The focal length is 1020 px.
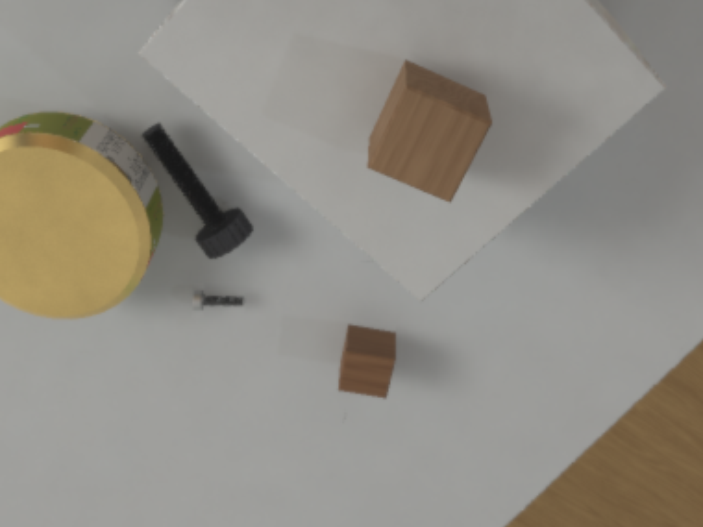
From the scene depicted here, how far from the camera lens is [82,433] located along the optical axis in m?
0.516

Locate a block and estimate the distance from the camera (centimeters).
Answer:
(428, 132), 31.4 centimeters

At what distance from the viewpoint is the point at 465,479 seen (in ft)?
1.708

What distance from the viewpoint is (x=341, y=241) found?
46.3 centimetres

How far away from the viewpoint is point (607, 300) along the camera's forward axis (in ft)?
1.546

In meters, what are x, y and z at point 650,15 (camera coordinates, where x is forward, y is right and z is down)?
(0.413, 0.119, -0.098)

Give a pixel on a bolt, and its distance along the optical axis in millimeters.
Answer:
[206,208], 440 millimeters

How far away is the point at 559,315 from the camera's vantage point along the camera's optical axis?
0.475 meters

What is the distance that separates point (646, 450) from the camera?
1447 mm

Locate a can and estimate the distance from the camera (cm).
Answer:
(56, 215), 42.3 cm

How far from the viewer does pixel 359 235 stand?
36.2 centimetres

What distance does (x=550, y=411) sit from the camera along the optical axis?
0.500 metres

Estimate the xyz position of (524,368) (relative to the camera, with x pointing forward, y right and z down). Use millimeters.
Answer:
(489, 83, 51)

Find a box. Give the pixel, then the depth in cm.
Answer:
(380,0), 32.6 cm
